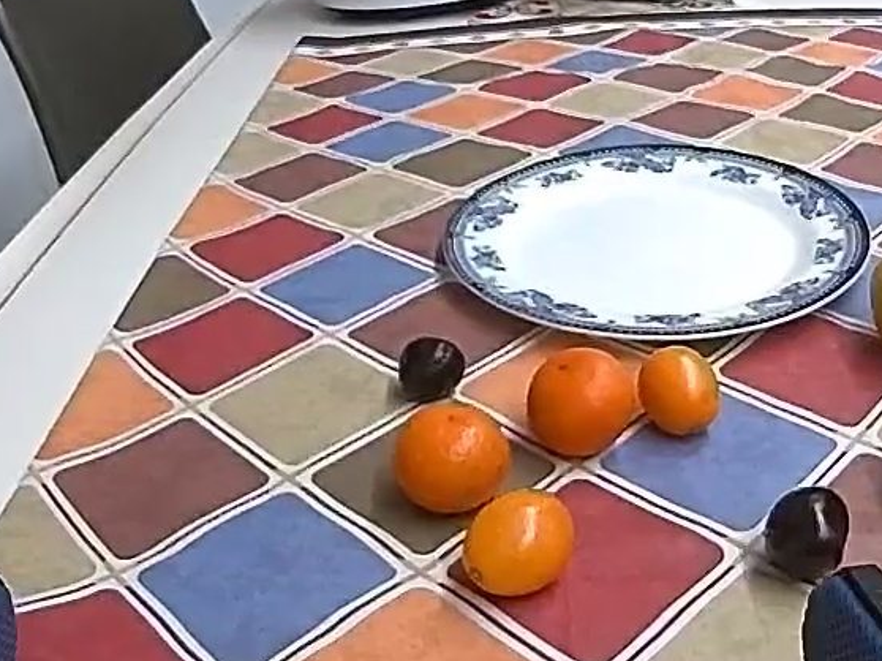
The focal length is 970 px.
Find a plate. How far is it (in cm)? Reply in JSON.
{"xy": [636, 241], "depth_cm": 49.9}
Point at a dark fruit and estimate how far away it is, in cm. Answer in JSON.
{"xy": [424, 369], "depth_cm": 39.0}
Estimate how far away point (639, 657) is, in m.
0.270
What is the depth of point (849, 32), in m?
0.841
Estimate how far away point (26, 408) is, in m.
0.427
